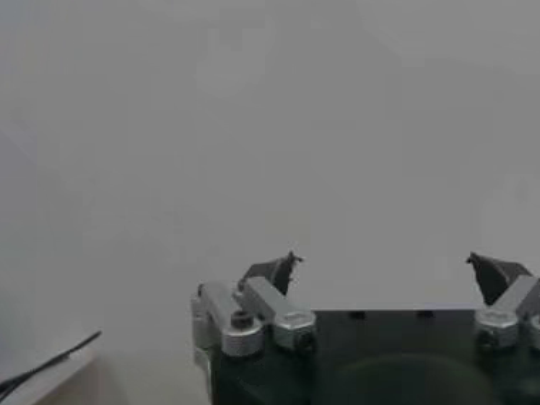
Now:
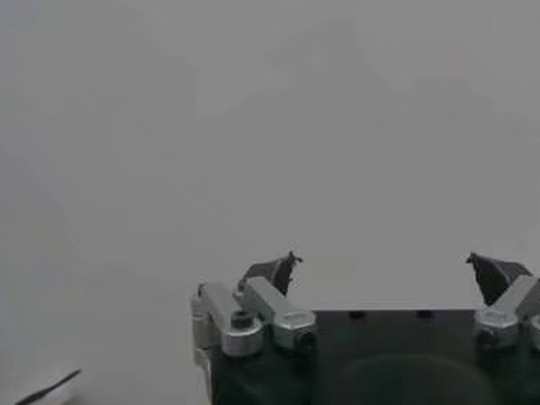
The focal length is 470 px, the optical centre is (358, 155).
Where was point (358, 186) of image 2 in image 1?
[363, 148]
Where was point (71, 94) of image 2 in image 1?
[77, 64]
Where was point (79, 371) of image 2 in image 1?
[99, 333]
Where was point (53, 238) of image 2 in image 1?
[66, 207]
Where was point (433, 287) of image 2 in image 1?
[439, 246]
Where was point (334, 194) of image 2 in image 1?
[340, 157]
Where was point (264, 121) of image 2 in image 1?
[269, 87]
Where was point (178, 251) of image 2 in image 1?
[189, 216]
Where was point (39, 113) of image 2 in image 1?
[45, 83]
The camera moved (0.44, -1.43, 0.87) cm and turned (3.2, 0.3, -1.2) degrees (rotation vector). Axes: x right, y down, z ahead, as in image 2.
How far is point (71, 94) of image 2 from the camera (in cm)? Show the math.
In image 1: (77, 64)
Lens distortion: small
With the camera's turn undone = (77, 64) rotated by (-3.2, -0.3, 1.2) degrees = (78, 85)
Shift in y = 85 − 94 = -9 px, too small to triangulate
Estimated depth ≈ 64.9 cm
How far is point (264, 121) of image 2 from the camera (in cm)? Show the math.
In image 1: (269, 87)
Lens distortion: small
With the camera's turn undone = (269, 87) rotated by (-3.2, -0.3, 1.2) degrees = (268, 112)
Shift in y = 112 − 121 = -9 px, too small to triangulate
Estimated depth ≈ 65.2 cm
